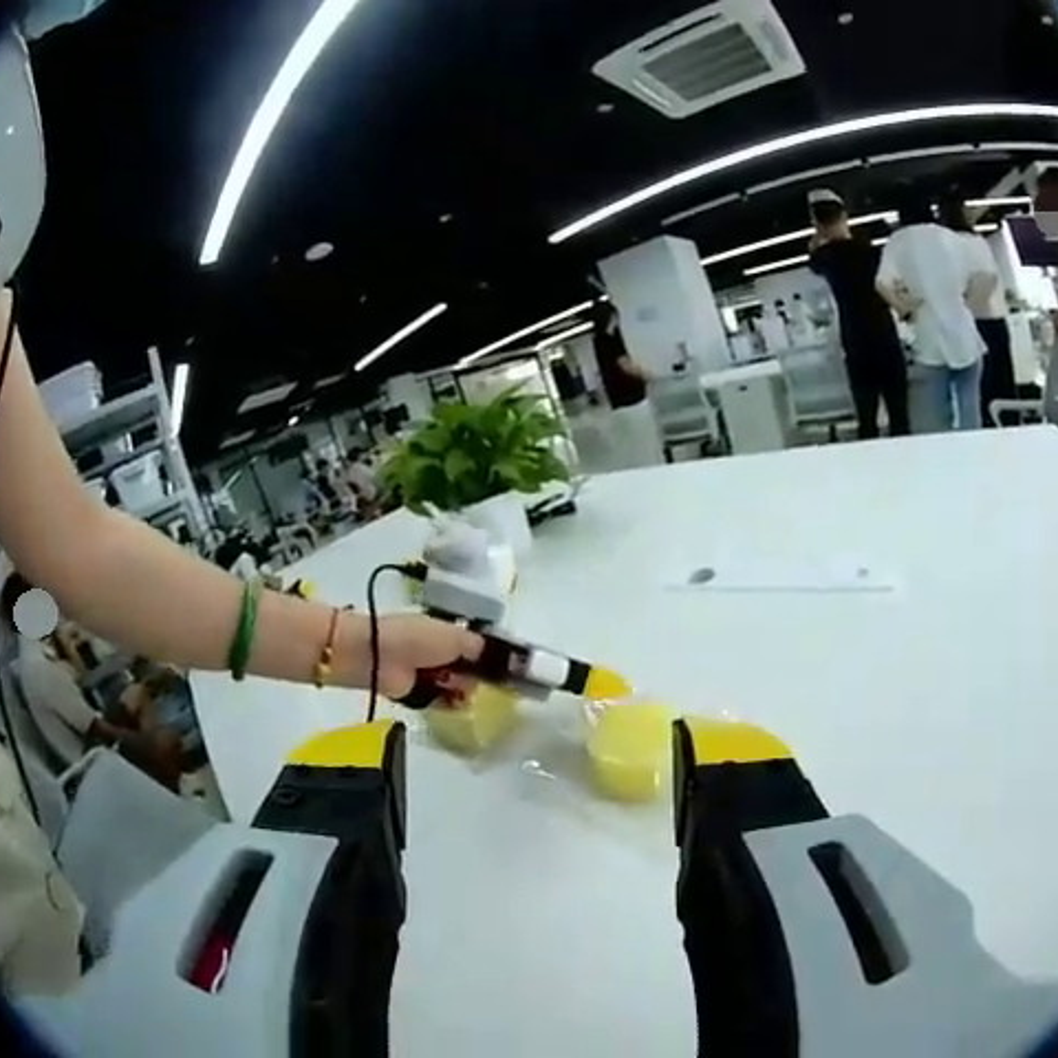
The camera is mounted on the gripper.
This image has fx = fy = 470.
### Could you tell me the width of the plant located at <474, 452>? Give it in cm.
approx. 18.4 centimeters

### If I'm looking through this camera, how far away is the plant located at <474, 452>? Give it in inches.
approx. 32.7 inches

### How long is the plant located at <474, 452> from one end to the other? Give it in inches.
approx. 14.7 inches

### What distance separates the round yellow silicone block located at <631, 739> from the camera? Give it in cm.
approx. 30.4 centimeters

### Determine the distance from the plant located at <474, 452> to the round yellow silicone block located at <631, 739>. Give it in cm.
approx. 62.4 centimeters

